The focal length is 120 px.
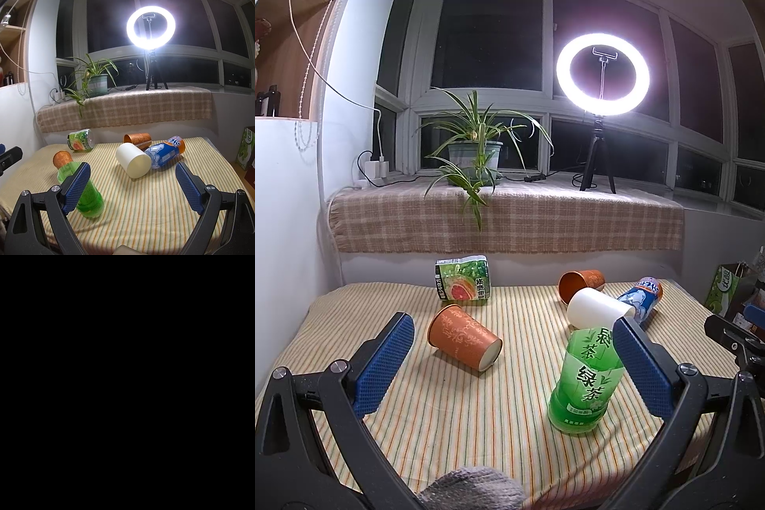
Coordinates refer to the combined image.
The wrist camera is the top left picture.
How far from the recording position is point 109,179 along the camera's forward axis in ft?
1.023

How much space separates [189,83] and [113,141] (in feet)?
3.420

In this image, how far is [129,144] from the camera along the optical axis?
0.347 metres

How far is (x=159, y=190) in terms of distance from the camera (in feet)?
0.826

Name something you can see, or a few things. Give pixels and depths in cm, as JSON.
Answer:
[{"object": "blue bottle", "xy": [165, 154], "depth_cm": 31.0}, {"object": "grapefruit drink can", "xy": [81, 140], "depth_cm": 43.7}, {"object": "green tea bottle", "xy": [91, 200], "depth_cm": 18.8}, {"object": "white cup", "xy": [133, 162], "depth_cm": 28.3}]

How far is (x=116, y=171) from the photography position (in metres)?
0.340

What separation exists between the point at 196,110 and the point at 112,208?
0.482 metres

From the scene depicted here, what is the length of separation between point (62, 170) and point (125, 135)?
273 millimetres

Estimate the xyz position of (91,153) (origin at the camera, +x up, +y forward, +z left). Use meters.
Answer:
(-0.101, 0.452, 0.142)

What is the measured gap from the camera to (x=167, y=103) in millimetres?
469

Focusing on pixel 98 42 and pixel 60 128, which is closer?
pixel 60 128

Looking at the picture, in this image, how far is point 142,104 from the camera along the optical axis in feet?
1.583

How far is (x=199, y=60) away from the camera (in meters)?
0.998

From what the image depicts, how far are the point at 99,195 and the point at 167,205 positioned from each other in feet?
0.475

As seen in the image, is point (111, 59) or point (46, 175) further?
point (111, 59)

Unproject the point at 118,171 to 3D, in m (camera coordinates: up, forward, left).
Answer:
(-0.129, 0.341, 0.028)

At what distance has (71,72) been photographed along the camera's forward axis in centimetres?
104.4

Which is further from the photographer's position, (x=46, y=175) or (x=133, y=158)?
(x=46, y=175)
